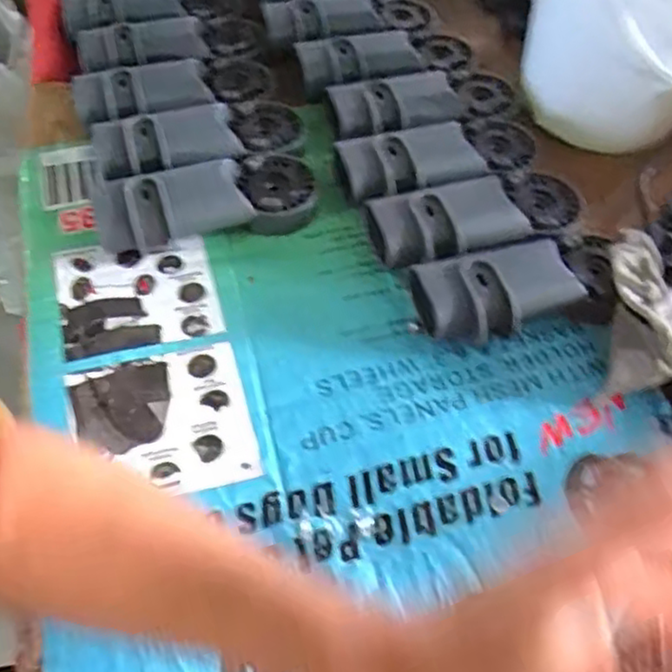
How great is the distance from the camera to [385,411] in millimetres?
432

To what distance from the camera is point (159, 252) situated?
1.654 feet

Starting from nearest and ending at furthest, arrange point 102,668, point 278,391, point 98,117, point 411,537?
point 102,668
point 411,537
point 278,391
point 98,117

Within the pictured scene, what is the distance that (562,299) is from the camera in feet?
1.50

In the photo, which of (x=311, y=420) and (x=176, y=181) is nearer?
(x=311, y=420)

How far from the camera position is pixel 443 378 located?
0.45 metres

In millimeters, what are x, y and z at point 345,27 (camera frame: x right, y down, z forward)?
(9, -280, 628)

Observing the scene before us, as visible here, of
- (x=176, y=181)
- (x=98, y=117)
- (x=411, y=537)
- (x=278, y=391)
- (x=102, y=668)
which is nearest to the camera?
(x=102, y=668)

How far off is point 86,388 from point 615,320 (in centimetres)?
34.2

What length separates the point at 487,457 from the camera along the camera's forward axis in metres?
0.42

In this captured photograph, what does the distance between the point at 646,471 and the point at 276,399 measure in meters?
0.25

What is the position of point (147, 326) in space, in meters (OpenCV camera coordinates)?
(-0.127, -0.006, 0.467)

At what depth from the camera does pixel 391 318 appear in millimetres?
476

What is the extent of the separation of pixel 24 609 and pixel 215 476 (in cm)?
14.2

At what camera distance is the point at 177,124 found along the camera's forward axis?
21.24 inches

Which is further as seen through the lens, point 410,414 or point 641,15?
point 641,15

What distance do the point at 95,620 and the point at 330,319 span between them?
256 mm

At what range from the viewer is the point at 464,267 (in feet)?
1.48

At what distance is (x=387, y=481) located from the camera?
1.324 ft

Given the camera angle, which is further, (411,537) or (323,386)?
(323,386)

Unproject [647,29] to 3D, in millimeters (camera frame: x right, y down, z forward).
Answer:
(218, -215, 485)

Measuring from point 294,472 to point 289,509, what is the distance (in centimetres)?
2.3

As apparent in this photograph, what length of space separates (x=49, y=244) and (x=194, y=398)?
0.18m
